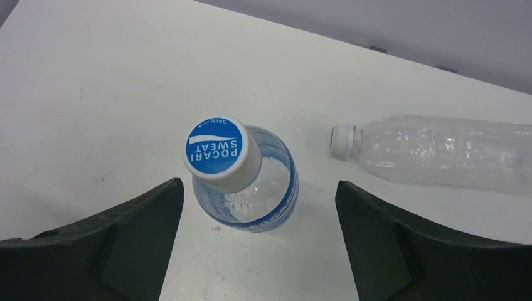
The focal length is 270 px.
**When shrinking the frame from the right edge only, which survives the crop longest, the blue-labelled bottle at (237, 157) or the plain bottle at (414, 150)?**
The blue-labelled bottle

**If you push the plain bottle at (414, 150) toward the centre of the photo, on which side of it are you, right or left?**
Right

